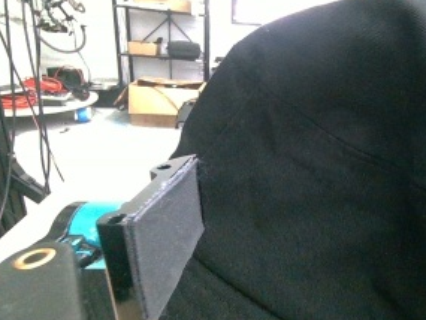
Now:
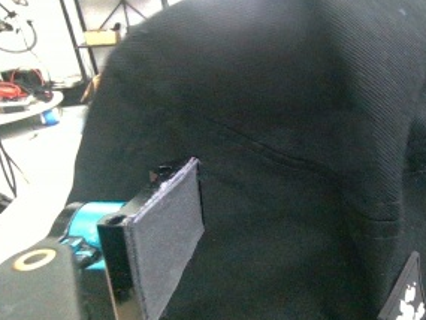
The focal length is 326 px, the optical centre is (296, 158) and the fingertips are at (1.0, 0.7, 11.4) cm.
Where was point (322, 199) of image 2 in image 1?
[383, 190]
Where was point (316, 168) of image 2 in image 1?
[380, 162]
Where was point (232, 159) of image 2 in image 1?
[309, 146]
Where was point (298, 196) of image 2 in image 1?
[361, 184]
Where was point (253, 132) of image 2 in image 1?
[330, 126]
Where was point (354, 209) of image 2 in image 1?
[422, 188]
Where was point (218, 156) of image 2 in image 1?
[298, 142]
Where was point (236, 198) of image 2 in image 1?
[309, 180]
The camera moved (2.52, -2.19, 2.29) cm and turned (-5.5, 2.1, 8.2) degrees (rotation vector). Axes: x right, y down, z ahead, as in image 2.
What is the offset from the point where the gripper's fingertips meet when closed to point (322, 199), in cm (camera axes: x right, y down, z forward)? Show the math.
Same point in image 1: (383, 190)
Lens distortion: small
Without the rotation = (383, 190) rotated by (5.5, -2.1, -8.2) degrees = (372, 147)
Shift in y = 147 − 199 = -52 px
Pixels from centre = 147 − 158 = -11 px
Depth = (focal length × move down − pixels from centre × move ahead) ÷ shift = (326 × (-2.19) − (-11) × 2.29) ÷ (-52) = (-713.94 − (-25.19)) ÷ (-52) = -688.75 ÷ (-52) = 13.2 cm
Right of the camera = (x − centre x) × depth ÷ focal length = (322 − 296) × 13.2 ÷ 326 = 1.1 cm
Down from the camera = (y − centre y) × depth ÷ focal length = (199 − 158) × 13.2 ÷ 326 = 1.7 cm
Offset = (right, down, depth) − fingertips = (1.1, 1.7, 13.2) − (1.0, 0.7, 11.4) = (0.1, 1.0, 1.8) cm
If I closed now, would that point be between the fingertips? maybe
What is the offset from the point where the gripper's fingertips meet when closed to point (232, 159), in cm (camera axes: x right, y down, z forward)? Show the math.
Same point in image 1: (309, 146)
Lens distortion: small
Without the rotation = (309, 146) rotated by (5.5, -2.1, -8.2) degrees = (293, 114)
Shift in x = 293 − 232 = 61 px
Pixels from centre = 293 − 296 = -3 px
Depth = (focal length × move right − pixels from centre × move ahead) ÷ shift = (326 × 2.52 − (-3) × 2.29) ÷ 61 = (821.52 − (-6.87)) ÷ 61 = 828.39 ÷ 61 = 13.6 cm
Right of the camera = (x − centre x) × depth ÷ focal length = (232 − 296) × 13.6 ÷ 326 = -2.7 cm
Down from the camera = (y − centre y) × depth ÷ focal length = (159 − 158) × 13.6 ÷ 326 = 0.0 cm
Offset = (right, down, depth) − fingertips = (-2.7, 0.0, 13.6) − (1.0, 0.7, 11.4) = (-3.7, -0.7, 2.2) cm
If I closed now, would that point be between the fingertips? no
